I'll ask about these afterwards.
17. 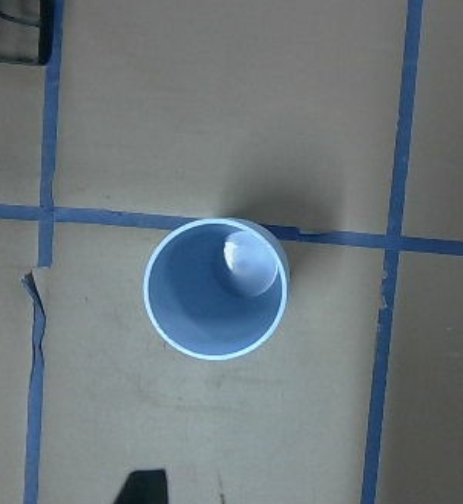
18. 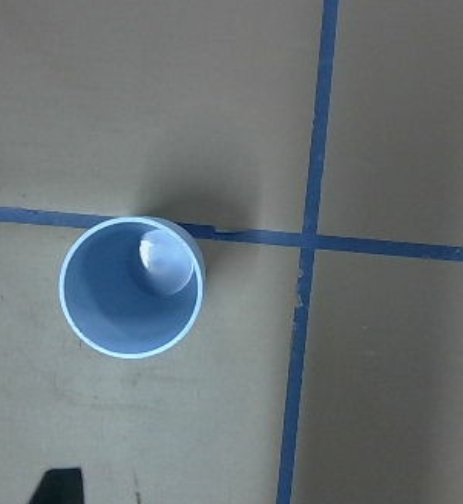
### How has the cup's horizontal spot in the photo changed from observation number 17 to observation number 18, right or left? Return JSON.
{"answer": "left"}

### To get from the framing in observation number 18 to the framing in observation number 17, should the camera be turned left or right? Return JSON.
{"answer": "left"}

